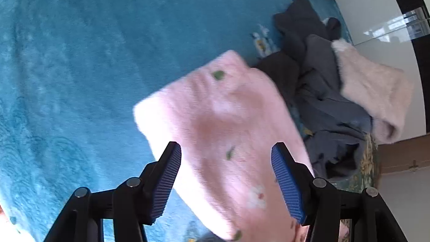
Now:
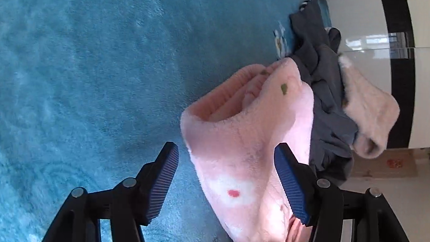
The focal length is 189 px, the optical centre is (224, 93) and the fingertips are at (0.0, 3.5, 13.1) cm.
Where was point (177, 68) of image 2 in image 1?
[140, 76]
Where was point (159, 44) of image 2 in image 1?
[124, 62]
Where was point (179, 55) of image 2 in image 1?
[142, 67]
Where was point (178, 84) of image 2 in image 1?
[141, 87]
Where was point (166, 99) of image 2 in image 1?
[132, 98]
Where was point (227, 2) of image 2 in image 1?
[187, 20]
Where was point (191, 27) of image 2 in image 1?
[150, 46]
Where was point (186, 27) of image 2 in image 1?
[146, 47]
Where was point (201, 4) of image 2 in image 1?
[159, 27]
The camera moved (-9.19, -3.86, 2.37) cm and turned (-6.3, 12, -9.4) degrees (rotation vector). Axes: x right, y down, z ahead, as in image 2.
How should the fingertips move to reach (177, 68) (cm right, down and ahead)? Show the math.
Same point in image 1: (140, 76)
Lens distortion: too large to triangulate
Depth by eye ≈ 15.1 cm
Right of the camera = (x - centre x) · depth / focal length = (177 - 224) · 15.1 / 189 = -3.8 cm
Down from the camera = (y - centre y) · depth / focal length = (68 - 93) · 15.1 / 189 = -2.0 cm
Offset = (right, down, depth) - fingertips = (-3.8, -2.0, 15.1) - (0.0, 3.5, 13.1) = (-3.8, -5.5, 2.0) cm
Between the fingers? no
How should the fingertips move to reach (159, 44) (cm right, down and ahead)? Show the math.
Same point in image 1: (124, 62)
Lens distortion: too large to triangulate
Depth by eye ≈ 13.7 cm
Right of the camera ≈ -5.0 cm
Down from the camera ≈ -3.8 cm
Offset = (right, down, depth) - fingertips = (-5.0, -3.8, 13.7) - (0.0, 3.5, 13.1) = (-5.0, -7.3, 0.6) cm
Between the fingers? no
